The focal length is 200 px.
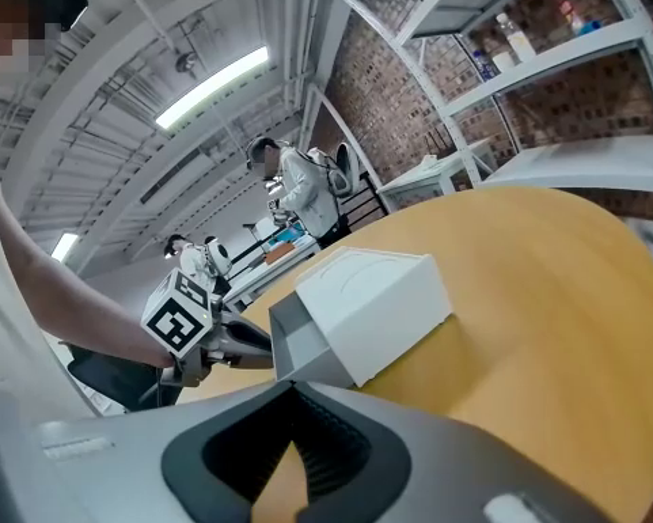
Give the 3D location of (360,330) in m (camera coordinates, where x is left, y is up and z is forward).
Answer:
(-0.032, -0.064, 0.183)

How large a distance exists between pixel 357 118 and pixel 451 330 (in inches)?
121.37

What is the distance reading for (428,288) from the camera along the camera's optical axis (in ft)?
0.65

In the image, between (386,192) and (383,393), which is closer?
(383,393)

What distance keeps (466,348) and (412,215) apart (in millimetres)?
544

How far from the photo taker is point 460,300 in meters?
0.23

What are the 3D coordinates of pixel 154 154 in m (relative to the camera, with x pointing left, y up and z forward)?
(2.415, 1.652, 2.209)

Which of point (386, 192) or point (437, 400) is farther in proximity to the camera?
point (386, 192)

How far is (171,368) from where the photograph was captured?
8.38 inches

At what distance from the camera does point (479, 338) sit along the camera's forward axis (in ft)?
0.57

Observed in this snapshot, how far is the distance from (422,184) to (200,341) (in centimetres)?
143.4

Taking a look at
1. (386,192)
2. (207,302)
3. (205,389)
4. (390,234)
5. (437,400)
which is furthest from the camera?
(386,192)

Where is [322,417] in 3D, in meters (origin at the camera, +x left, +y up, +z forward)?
(0.000, -0.066, 0.073)

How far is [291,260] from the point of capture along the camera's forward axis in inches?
50.33

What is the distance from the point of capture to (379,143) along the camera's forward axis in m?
2.51

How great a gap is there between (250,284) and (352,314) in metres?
1.18

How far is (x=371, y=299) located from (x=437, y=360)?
0.308ft

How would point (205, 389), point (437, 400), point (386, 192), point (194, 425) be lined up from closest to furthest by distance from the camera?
point (194, 425) < point (437, 400) < point (205, 389) < point (386, 192)

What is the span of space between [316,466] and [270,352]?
0.21m

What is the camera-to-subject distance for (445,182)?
1082 millimetres

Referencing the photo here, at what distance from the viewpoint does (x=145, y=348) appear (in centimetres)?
18.7

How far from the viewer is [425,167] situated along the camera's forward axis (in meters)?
1.24

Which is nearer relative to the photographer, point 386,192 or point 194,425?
point 194,425
